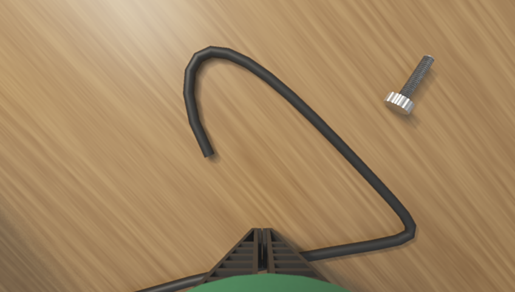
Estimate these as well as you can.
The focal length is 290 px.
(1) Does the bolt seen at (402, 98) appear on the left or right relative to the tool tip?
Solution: right
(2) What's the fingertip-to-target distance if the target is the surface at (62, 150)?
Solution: about 4.9 inches
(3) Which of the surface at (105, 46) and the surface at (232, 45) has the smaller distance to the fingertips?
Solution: the surface at (232, 45)
